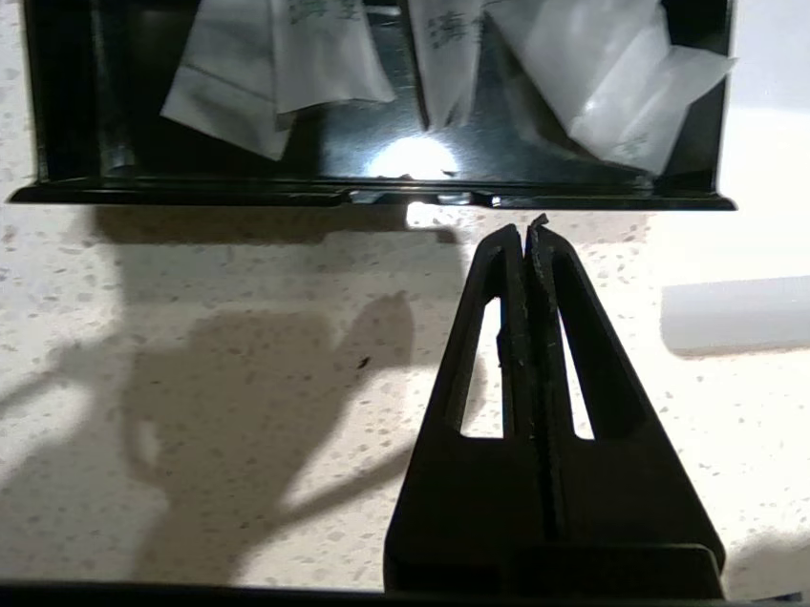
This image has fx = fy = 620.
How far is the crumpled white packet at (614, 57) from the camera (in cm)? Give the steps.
Physical span ~ 4.7 cm
Edge pixels: (546, 102), (667, 23)
Span in pixels = sqrt((667 - 546)**2 + (102 - 23)**2) = 145 px
Distance = focal length * physical span / span in pixels = 620 * 4.7 / 145 = 20.1 cm
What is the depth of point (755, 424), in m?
0.286
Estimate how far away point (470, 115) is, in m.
0.218
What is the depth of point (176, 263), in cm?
22.4
